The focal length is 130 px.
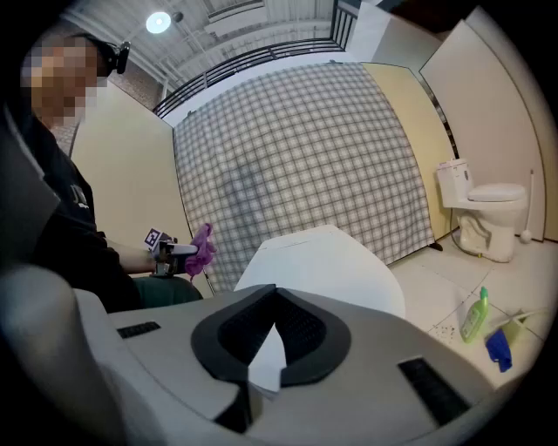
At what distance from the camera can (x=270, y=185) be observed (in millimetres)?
847

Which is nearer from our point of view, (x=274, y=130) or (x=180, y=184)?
(x=274, y=130)

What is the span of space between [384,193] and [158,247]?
120.6 centimetres

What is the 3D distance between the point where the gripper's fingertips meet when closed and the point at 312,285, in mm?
190

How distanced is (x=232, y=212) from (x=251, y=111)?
79.1 centimetres

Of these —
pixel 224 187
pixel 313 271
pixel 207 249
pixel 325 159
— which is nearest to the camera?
pixel 313 271

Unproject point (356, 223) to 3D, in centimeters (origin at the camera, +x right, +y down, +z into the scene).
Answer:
(52.4, 1.2, 79.1)

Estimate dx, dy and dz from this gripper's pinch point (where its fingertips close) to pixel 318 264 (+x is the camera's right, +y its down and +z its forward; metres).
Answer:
(0.120, 0.063, 0.229)

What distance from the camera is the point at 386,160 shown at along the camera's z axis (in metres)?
0.72

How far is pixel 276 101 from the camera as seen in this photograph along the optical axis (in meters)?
0.78

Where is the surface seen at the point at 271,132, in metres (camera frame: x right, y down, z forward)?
(-0.036, -0.620, 0.815)

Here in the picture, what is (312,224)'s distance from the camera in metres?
0.83

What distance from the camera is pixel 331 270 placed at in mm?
287

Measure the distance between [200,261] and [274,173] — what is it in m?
0.69

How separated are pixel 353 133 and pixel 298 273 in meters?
0.98

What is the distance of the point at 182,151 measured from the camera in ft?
3.21

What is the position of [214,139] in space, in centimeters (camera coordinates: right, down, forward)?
(-49.8, -65.9, 90.1)

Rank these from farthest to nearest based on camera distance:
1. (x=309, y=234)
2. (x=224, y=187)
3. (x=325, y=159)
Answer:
(x=224, y=187) > (x=325, y=159) > (x=309, y=234)

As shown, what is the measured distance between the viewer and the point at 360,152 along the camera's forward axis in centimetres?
74.6

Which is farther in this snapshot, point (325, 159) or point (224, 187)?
point (224, 187)

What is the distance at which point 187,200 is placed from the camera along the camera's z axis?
101.1cm

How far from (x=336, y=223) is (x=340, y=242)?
1.385 ft

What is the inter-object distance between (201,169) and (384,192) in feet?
4.57

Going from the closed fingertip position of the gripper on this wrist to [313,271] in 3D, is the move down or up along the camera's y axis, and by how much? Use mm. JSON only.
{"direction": "down", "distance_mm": 71}

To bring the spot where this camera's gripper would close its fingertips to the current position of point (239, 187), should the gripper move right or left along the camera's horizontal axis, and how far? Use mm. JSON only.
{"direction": "left", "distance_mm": 258}

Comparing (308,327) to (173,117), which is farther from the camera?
(173,117)

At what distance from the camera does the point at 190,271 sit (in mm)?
337
